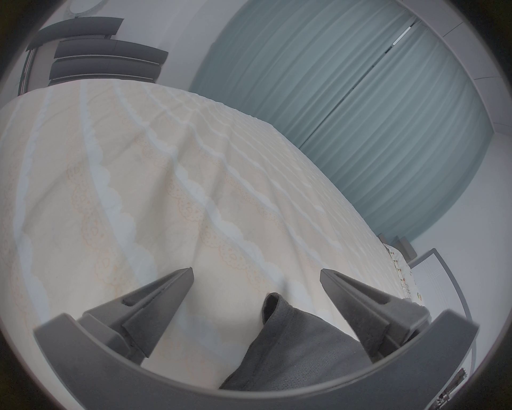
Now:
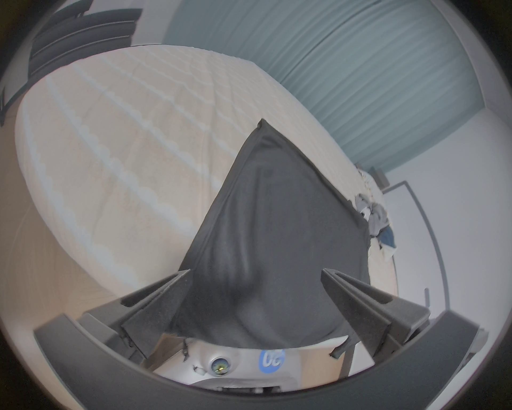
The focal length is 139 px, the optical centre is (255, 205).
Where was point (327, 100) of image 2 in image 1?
[348, 167]
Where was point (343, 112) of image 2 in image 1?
[365, 179]
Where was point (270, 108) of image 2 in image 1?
[296, 198]
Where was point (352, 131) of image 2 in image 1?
[375, 200]
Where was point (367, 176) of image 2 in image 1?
[395, 252]
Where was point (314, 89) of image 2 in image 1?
[334, 155]
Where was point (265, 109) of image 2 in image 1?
[290, 203]
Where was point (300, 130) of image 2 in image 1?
[338, 228]
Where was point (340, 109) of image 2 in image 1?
[362, 176]
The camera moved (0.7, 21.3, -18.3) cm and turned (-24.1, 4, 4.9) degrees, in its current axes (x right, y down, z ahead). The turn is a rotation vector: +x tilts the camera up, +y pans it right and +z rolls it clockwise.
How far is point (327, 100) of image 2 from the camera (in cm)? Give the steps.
In image 1: (348, 167)
Lens distortion: too large to triangulate
Depth ≈ 109.2 cm
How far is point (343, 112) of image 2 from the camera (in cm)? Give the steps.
In image 1: (365, 179)
Lens distortion: too large to triangulate
Depth ≈ 112.1 cm
